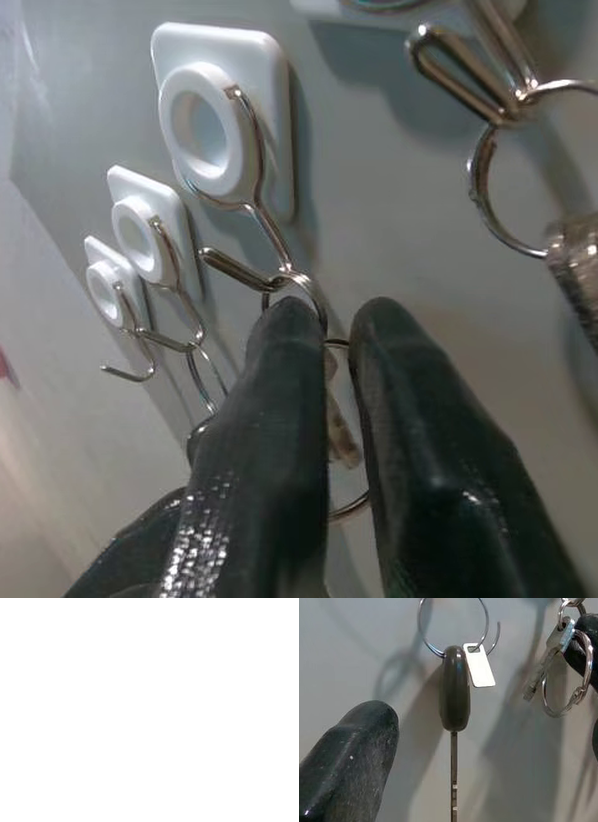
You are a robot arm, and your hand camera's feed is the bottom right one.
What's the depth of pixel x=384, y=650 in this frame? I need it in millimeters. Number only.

124

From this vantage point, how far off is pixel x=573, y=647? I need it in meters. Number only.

0.143

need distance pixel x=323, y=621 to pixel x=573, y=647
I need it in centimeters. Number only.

10.6

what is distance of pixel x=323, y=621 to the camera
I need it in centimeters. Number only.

11.4

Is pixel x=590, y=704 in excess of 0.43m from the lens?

no

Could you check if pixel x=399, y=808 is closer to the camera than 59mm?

no

